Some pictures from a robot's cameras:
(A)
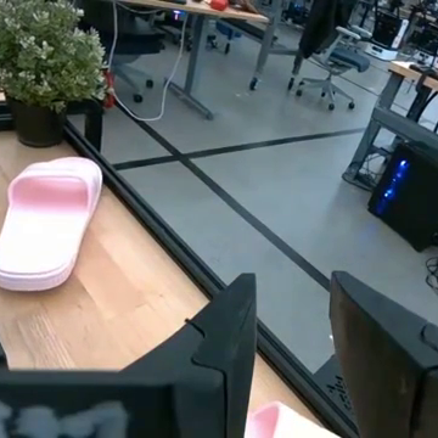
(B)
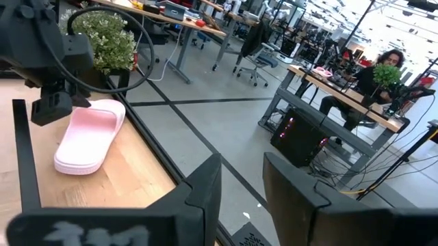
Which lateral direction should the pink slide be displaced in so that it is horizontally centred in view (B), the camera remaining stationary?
right
